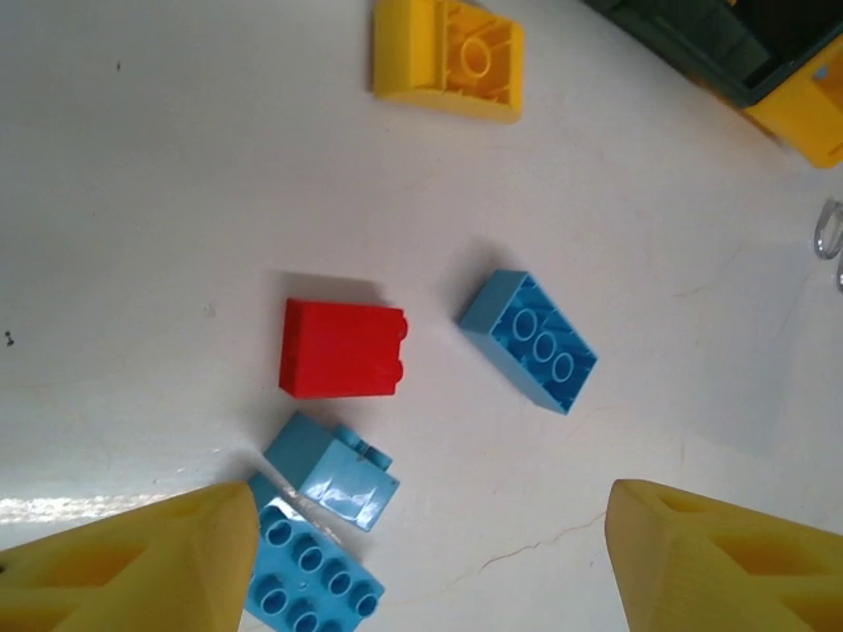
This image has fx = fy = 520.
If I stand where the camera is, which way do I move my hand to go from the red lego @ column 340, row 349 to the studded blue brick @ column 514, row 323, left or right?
Right.
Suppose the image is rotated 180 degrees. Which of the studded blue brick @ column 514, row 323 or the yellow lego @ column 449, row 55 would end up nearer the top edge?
The studded blue brick.
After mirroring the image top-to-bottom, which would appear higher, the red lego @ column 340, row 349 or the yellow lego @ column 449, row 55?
The red lego.
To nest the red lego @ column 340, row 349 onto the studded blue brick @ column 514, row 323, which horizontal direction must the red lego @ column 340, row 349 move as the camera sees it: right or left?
Right.
